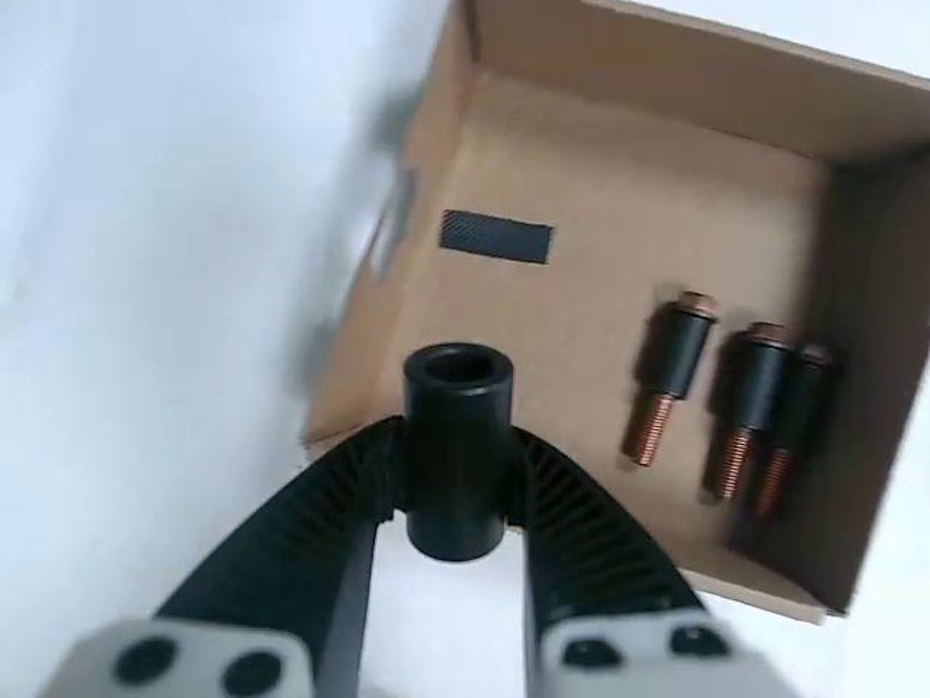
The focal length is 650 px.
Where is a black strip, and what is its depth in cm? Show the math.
Position in the image: (475, 233)
Edge pixels: (442, 228), (548, 246)
Apparent span = sqrt((548 - 442)**2 + (246 - 228)**2) = 108 px
True span ~ 4.7 cm
Distance = focal length * true span / apparent span = 650 * 4.7 / 108 = 28.3 cm
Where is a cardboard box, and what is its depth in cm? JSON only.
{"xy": [744, 167], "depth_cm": 27.7}
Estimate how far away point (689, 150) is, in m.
0.279
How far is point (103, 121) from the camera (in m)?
0.304
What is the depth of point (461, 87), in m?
0.273
